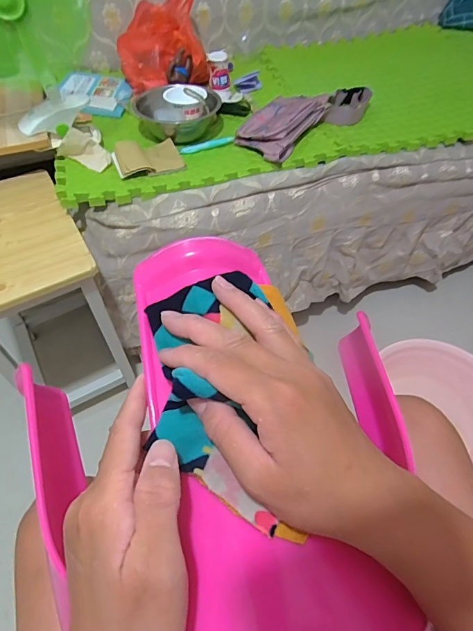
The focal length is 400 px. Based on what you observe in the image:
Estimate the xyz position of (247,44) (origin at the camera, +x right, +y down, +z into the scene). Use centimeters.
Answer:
(3.4, -81.2, 118.5)

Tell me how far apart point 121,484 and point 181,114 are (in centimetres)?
87.6

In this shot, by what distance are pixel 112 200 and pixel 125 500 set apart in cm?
66.7

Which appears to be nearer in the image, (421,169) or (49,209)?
(49,209)

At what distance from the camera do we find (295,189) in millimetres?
807

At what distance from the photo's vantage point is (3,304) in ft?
1.999

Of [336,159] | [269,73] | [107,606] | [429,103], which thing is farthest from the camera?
[269,73]

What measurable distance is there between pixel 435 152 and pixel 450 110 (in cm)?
16.5

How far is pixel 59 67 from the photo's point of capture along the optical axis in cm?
106.0

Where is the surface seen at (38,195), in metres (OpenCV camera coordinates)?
(-0.386, -0.233, 0.773)

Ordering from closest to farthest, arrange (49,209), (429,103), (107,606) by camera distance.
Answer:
(107,606), (49,209), (429,103)

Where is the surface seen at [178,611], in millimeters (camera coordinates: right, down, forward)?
(-25, 126, 169)

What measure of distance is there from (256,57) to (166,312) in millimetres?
1204

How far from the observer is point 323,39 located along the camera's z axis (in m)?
1.293

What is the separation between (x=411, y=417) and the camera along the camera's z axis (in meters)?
0.457

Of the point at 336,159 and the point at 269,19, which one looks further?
the point at 269,19

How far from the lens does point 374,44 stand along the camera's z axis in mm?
1301

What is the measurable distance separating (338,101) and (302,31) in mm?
462

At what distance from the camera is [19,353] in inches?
43.84

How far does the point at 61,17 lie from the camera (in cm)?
100.9

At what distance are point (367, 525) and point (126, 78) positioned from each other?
1.164 metres

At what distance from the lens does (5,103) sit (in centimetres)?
85.0

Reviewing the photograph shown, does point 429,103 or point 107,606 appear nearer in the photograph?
point 107,606
